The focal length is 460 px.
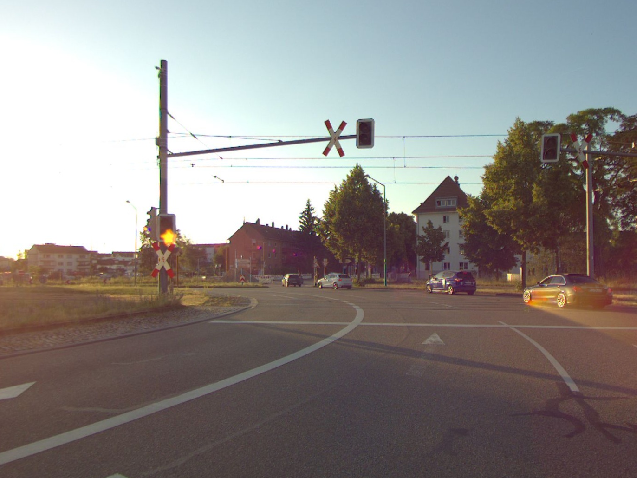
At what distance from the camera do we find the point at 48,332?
9.10 m

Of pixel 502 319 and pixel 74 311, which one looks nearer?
pixel 74 311

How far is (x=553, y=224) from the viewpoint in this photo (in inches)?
1181

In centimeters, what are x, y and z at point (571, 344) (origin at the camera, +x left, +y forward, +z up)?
(-485, 852, -195)

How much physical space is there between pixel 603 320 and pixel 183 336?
1108cm

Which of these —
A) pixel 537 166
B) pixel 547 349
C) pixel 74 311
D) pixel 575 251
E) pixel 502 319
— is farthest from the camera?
pixel 575 251

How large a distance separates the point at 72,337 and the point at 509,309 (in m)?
13.1

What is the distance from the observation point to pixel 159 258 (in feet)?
54.6

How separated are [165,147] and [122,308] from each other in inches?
260

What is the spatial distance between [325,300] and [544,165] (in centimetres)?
2111

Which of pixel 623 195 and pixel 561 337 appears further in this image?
pixel 623 195

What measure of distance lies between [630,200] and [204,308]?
46094mm

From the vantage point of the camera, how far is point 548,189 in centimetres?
2950

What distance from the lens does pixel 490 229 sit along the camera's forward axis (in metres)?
34.0

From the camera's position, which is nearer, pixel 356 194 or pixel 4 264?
pixel 356 194

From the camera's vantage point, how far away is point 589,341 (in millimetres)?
8921

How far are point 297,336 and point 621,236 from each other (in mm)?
41279

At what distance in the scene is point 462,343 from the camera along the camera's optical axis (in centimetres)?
871

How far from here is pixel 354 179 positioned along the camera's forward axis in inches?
1905

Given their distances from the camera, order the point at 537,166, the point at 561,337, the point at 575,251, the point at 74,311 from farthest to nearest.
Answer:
the point at 575,251 > the point at 537,166 > the point at 74,311 > the point at 561,337

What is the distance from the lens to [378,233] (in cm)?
4508

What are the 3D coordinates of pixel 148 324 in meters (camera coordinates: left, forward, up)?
(3.90, 10.60, -1.91)

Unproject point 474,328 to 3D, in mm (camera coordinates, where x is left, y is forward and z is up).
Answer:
(-3700, 10633, -2038)
